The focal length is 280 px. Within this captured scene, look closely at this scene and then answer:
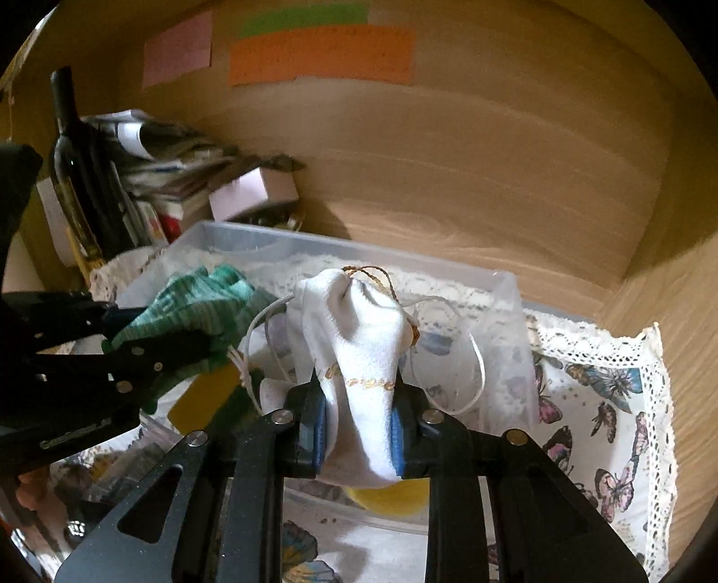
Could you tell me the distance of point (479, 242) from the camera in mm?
281

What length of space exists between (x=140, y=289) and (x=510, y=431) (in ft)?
0.730

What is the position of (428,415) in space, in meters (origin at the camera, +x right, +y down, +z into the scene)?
(0.023, 0.036, 0.076)

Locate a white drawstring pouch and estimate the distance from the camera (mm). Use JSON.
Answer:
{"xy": [359, 331], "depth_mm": 98}

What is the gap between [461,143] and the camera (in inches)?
8.70

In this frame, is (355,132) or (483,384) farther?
(355,132)

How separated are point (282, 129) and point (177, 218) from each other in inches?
5.82

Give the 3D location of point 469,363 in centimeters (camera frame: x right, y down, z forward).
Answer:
(9.4, 5.3, 20.2)

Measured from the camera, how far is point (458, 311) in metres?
0.231

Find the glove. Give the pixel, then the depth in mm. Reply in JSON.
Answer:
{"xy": [197, 305], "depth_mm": 137}

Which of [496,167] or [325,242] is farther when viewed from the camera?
[496,167]

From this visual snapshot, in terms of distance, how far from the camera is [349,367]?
0.294 feet

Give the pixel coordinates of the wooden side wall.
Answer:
[681,314]

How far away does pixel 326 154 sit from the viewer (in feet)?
0.873

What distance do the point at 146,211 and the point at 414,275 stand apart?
274mm

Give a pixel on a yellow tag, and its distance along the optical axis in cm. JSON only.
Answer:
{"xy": [202, 399], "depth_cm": 13.5}

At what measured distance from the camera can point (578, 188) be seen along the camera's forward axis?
7.82 inches

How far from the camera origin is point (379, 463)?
78mm

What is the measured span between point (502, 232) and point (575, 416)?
0.658 feet

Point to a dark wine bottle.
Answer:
(76,162)

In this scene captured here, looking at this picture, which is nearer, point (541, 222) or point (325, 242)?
point (325, 242)

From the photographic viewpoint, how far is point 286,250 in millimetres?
208
